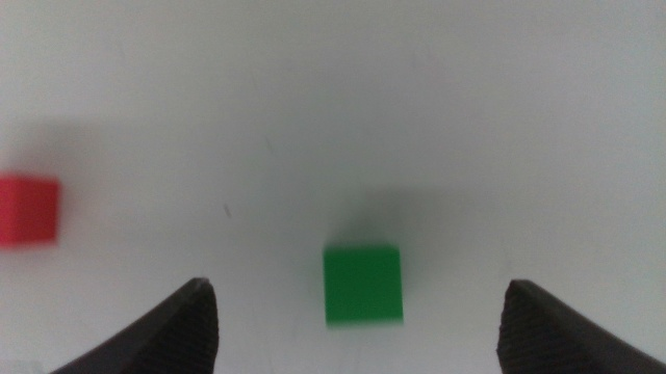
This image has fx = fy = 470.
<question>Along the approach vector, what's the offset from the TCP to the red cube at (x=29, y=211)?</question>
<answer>7.1 inches.</answer>
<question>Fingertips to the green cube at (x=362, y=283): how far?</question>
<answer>7.1 inches.</answer>
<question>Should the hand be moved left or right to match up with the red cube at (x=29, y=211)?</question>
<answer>Left.</answer>
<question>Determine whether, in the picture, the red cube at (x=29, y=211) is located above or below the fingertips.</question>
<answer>Above.</answer>
